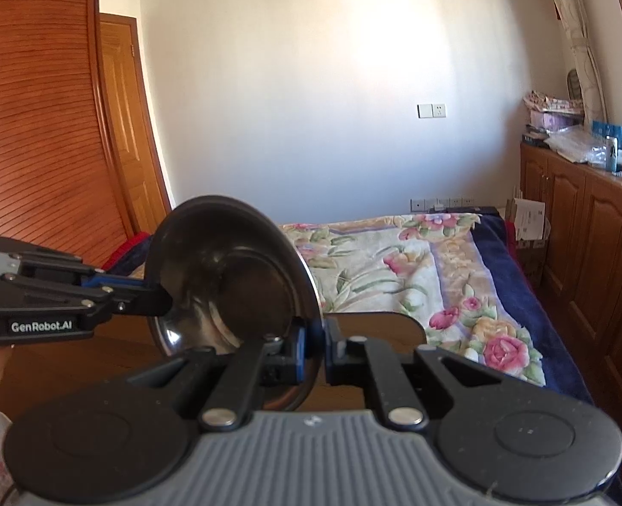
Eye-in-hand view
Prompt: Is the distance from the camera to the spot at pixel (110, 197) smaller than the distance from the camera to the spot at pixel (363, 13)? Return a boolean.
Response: True

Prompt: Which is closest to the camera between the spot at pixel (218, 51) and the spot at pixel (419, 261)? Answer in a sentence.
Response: Measured from the camera, the closer of the spot at pixel (218, 51) and the spot at pixel (419, 261) is the spot at pixel (419, 261).

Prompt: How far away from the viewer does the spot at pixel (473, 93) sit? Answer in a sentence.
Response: The spot at pixel (473, 93) lies at roughly 5.0 ft from the camera.

